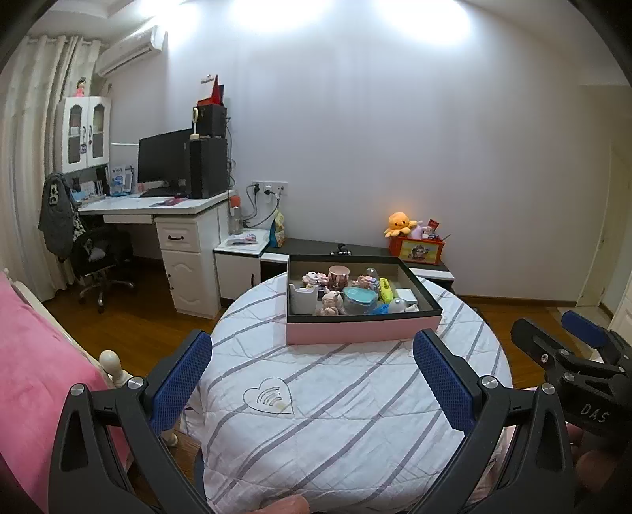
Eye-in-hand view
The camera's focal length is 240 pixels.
Say how far the pink box at (x=362, y=334) is from the round bench at (x=356, y=395). Report lengths in feet.
0.4 feet
Would you say the round bench at (x=356, y=395) sits under 2 feet away from the camera?
Yes
From where this photo was taken, how far away is the pink box at (x=362, y=334) in feet?
1.3 feet
Order the point at (x=251, y=230) and the point at (x=358, y=348) by distance to the camera: which is closest?
The point at (x=358, y=348)
i need the depth for the point at (x=280, y=173)
Report lengths in feet.
5.1 feet
How far from the camera would you say the point at (x=448, y=85) is in feet?
3.7 feet
Say the depth of the point at (x=229, y=174). Report lengths in feet.
5.2 feet
Report the depth value at the point at (x=306, y=150). Report lengths in feet.
4.8 feet
